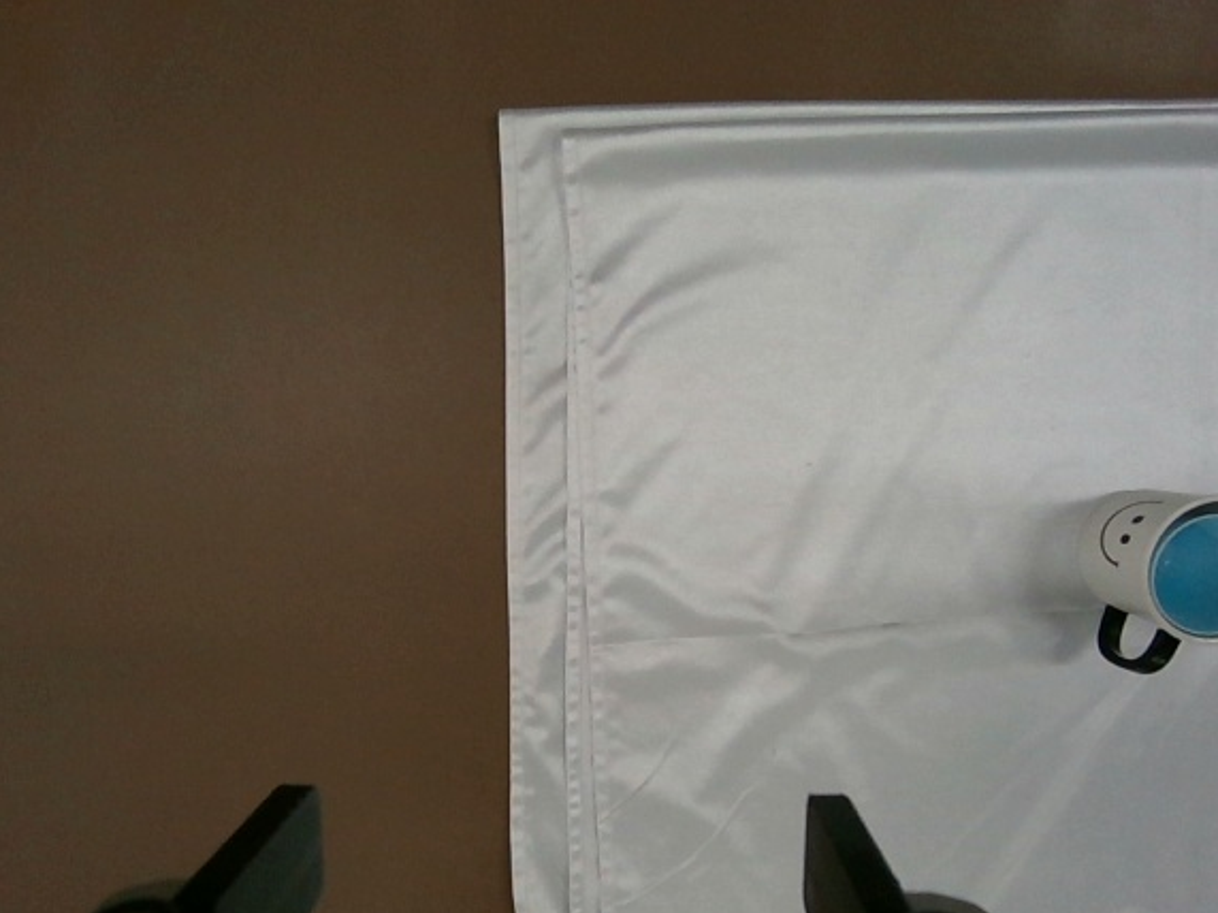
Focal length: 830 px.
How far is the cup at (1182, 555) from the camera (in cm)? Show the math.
Physical size ~ 9.6 cm
Edges: (1168, 491), (1202, 641)
Size in pixels = sqrt((1202 - 1168)**2 + (641 - 491)**2) = 154 px
Distance from the camera = focal length * physical size / size in pixels = 830 * 9.6 / 154 = 51.7 cm
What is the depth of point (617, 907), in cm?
62.3
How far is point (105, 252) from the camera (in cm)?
57.2
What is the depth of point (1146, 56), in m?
0.551
